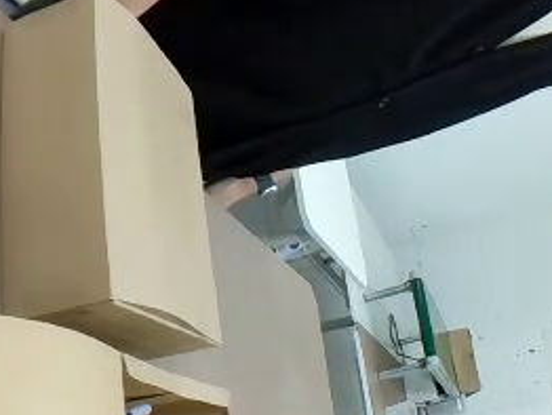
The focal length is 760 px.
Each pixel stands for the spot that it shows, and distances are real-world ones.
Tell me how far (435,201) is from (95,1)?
11.131 ft

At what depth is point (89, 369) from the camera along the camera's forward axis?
404mm

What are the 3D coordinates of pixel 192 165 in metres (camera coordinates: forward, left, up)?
(0.648, 0.071, 0.036)

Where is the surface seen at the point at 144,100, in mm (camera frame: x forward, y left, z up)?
(576, 100, 83)

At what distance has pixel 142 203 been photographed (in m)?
0.527

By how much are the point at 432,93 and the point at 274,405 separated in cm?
44.8

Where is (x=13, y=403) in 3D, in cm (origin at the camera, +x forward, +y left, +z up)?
(34.0, 12.5, -9.1)

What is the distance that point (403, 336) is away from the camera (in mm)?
2489

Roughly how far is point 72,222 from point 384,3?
0.429 m

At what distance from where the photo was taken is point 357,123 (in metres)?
0.872

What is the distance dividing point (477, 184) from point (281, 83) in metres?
3.021

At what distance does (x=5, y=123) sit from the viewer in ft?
1.720

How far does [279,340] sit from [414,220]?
2.956 m

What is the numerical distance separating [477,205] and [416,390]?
162.2 cm

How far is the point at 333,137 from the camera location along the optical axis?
2.965 feet

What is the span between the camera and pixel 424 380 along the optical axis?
2421 millimetres

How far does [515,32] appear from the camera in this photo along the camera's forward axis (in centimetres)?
78.7

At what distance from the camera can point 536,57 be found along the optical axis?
810 millimetres
